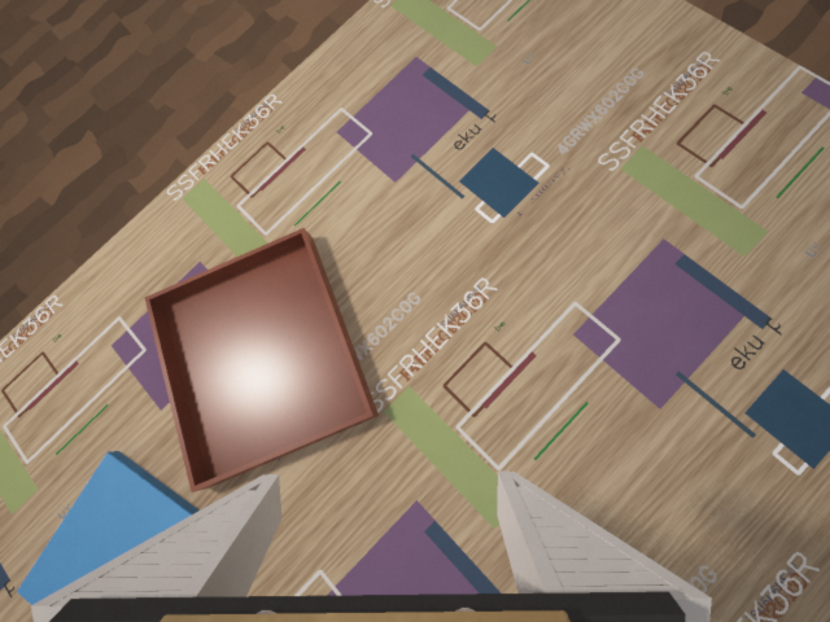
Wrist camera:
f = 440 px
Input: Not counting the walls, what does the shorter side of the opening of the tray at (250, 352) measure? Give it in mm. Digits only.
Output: 117
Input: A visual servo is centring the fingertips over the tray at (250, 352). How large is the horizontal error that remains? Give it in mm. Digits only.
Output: 136
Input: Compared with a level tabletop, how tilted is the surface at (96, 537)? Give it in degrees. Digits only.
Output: 0
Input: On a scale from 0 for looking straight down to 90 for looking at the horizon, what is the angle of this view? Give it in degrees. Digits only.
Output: 16
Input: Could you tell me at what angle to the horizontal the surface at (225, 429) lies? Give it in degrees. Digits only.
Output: 0
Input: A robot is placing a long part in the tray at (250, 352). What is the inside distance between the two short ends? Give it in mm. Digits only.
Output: 132
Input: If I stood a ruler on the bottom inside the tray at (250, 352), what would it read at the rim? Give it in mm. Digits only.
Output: 15
